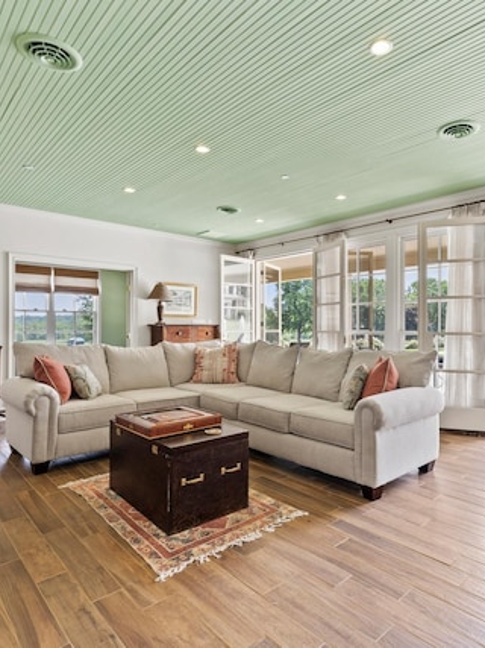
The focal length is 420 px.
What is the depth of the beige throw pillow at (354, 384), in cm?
321.1
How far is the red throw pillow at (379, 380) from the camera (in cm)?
317.1
